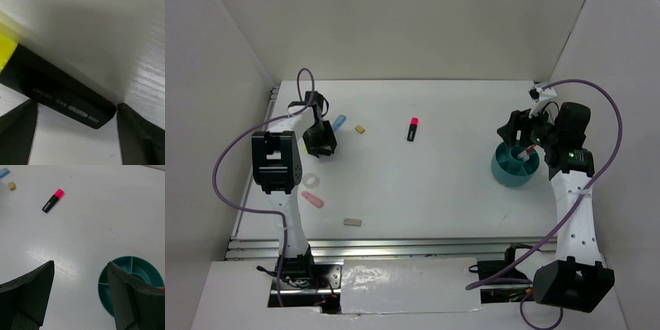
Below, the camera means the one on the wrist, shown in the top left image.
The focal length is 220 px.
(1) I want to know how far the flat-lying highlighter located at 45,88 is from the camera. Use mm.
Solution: I'd estimate 130 mm.
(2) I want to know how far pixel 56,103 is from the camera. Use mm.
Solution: I'd estimate 137 mm.
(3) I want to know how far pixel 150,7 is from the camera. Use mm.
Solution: I'd estimate 109 mm.
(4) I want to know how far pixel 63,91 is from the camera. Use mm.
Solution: I'd estimate 132 mm.
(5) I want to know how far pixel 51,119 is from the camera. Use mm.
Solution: I'd estimate 161 mm.
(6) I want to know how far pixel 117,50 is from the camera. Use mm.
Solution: I'd estimate 124 mm.
